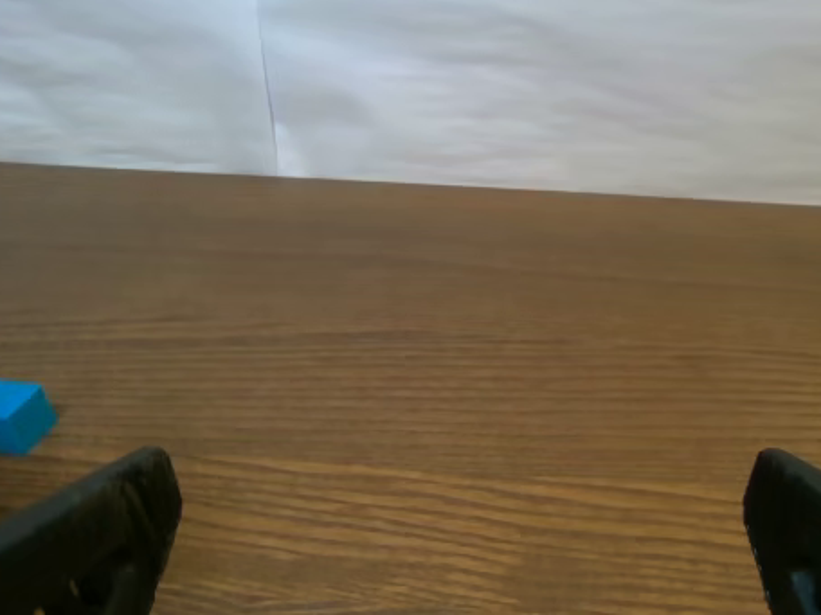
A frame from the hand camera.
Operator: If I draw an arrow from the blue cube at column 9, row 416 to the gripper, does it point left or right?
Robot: right
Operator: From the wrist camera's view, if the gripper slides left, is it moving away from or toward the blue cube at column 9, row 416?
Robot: toward
